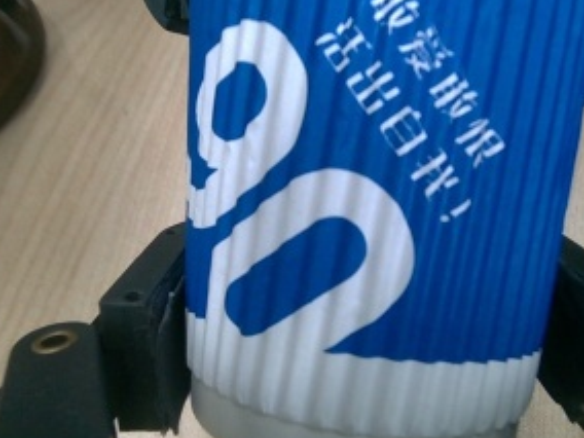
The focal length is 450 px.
Please give distance of the point at x=112, y=147 from the point at x=319, y=270. (in cm) A rough figure will do. Answer in JSON. Answer: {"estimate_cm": 14}
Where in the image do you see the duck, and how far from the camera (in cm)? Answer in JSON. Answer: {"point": null, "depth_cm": null}
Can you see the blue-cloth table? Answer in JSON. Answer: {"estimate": false}
Locate a paper cup and estimate the distance from the camera (cm). Answer in JSON. Answer: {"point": [365, 212], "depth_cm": 5}
